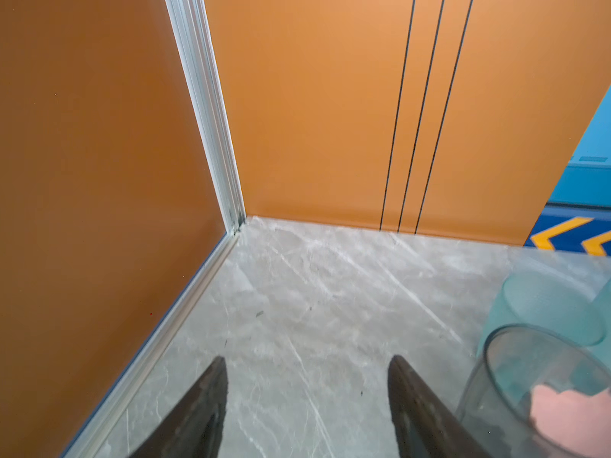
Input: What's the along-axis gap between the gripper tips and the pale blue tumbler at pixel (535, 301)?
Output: Roughly 0.134 meters.
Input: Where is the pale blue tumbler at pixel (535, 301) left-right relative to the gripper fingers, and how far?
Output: 0.225 meters right.
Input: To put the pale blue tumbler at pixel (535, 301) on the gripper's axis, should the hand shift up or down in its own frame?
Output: Down.
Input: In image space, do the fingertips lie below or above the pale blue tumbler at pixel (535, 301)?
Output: Below.
